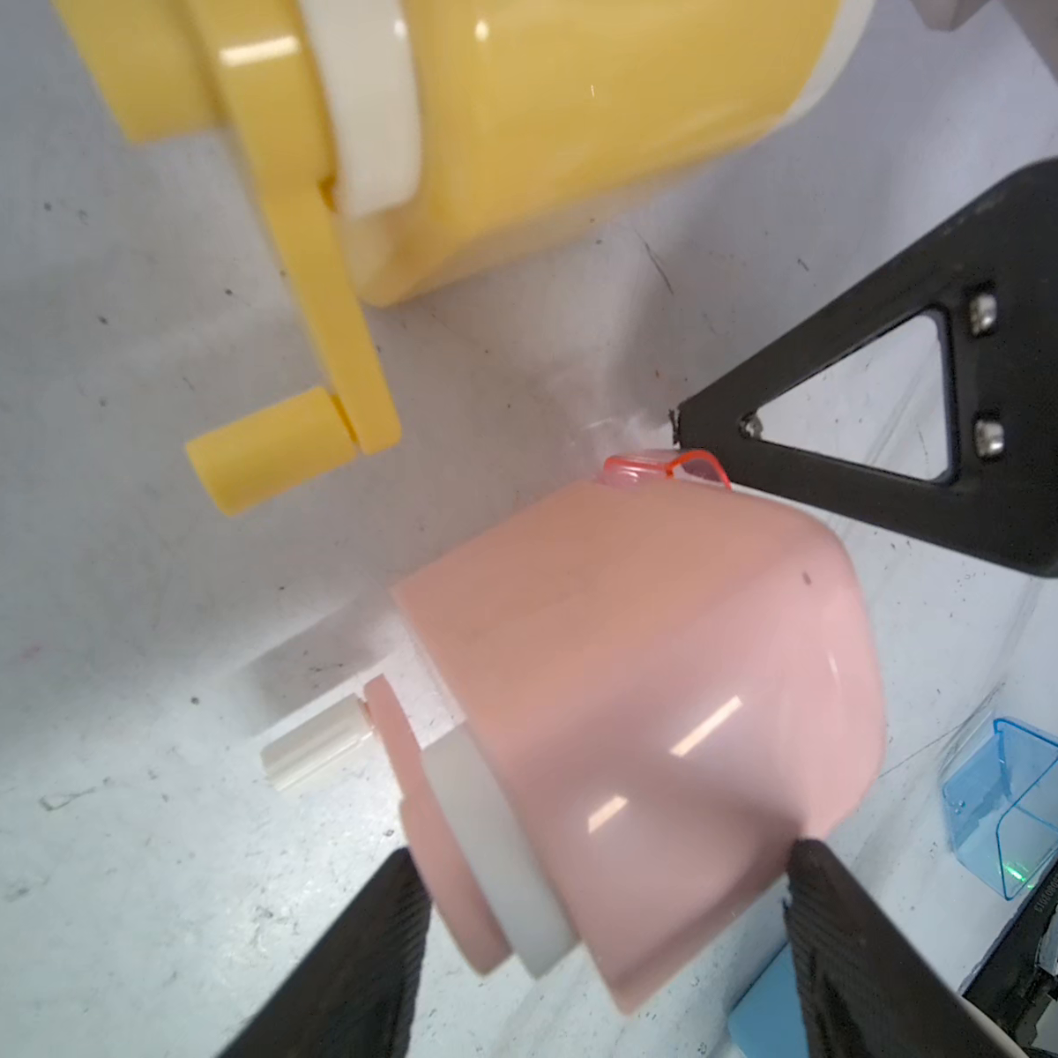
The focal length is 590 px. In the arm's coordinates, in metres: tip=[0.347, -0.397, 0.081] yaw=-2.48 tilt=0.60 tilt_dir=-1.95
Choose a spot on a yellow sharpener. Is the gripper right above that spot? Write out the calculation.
Yellow sharpener: pixel (487, 118)
Going straight down, the gripper lands at: (573, 864)
Offset right in the picture ≈ -0.017 m
Offset up in the picture ≈ 0.093 m
Picture right, in the arm's axes = (cos(yaw), sin(yaw)) = (cos(-2.48), sin(-2.48)) = (-0.789, -0.614)
Picture up, in the arm's axes = (-sin(yaw), cos(yaw)) = (0.614, -0.789)
Move = offset right × picture right + offset up × picture up = -0.017 × (-0.789, -0.614) + 0.093 × (0.614, -0.789) = (0.071, -0.063) m
Target = tip + move = (0.347, -0.397) + (0.071, -0.063) = (0.418, -0.460) m
Length of the move = √(0.071² + (-0.063)²) = 0.095 m
Lined up (within 0.02 m)? 0.095 ≥ 0.02, so no
